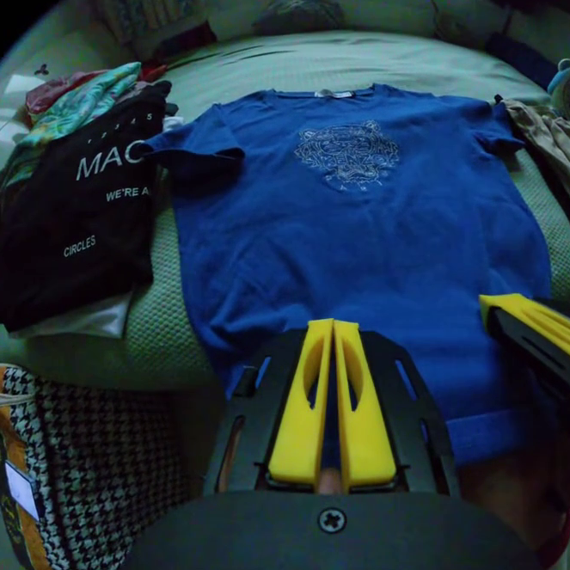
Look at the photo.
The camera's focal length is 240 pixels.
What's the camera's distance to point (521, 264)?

About 19.8 centimeters.

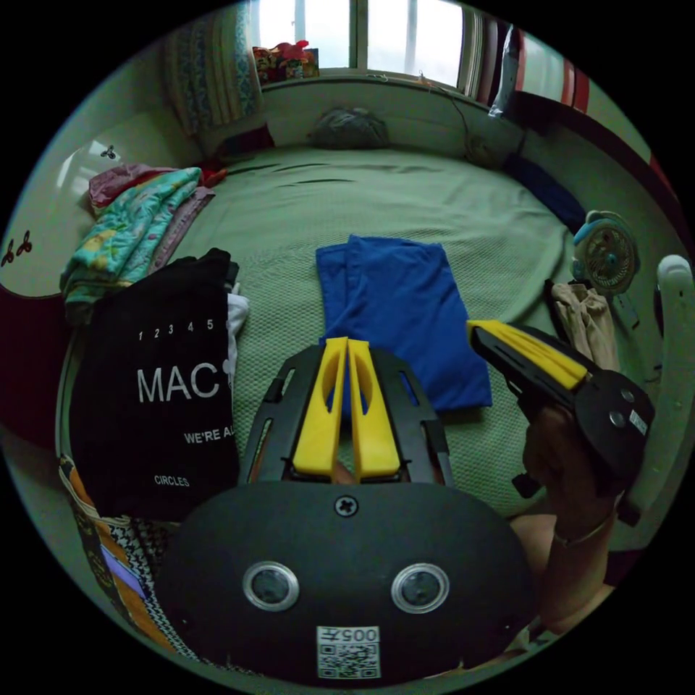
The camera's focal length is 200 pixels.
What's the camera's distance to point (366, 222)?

About 41.5 centimeters.

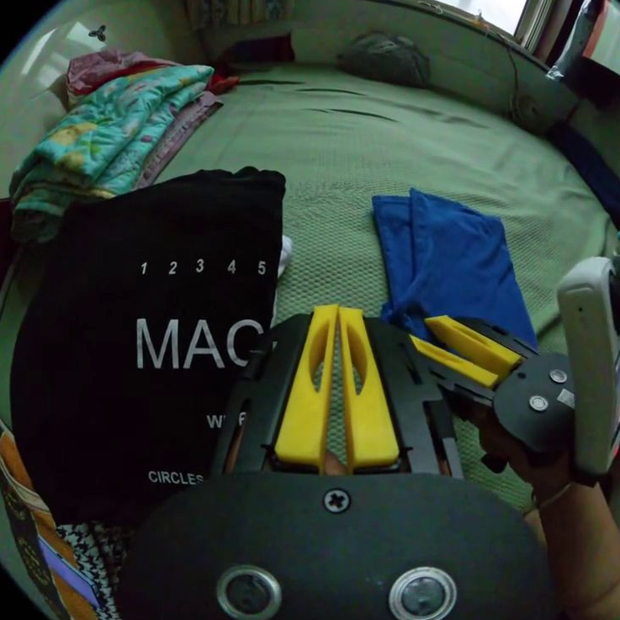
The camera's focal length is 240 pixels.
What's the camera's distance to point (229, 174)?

About 23.7 centimeters.

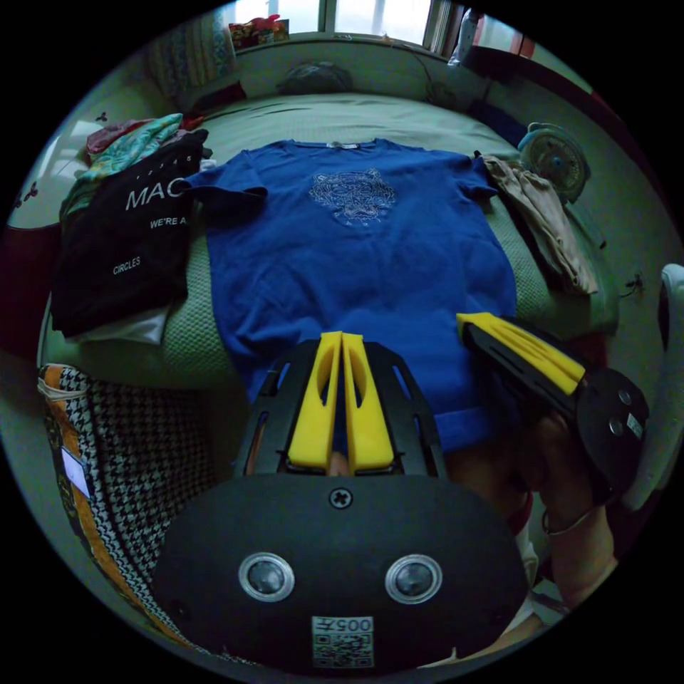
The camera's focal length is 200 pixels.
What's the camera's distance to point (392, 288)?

About 23.9 centimeters.

